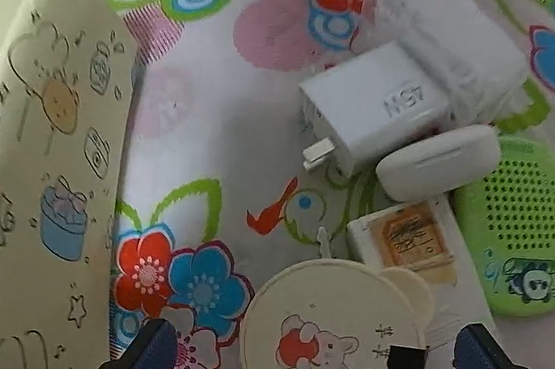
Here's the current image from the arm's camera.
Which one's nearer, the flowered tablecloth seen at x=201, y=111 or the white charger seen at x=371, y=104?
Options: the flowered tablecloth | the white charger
the white charger
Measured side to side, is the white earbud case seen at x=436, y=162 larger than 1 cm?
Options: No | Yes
Yes
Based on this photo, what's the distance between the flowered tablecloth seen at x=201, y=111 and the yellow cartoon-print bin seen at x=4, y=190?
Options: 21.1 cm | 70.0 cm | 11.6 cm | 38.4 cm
11.6 cm
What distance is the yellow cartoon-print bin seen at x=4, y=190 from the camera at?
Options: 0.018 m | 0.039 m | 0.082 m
0.082 m
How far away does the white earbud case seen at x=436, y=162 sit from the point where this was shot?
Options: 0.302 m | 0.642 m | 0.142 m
0.142 m
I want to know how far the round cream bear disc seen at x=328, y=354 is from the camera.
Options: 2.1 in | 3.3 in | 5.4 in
5.4 in
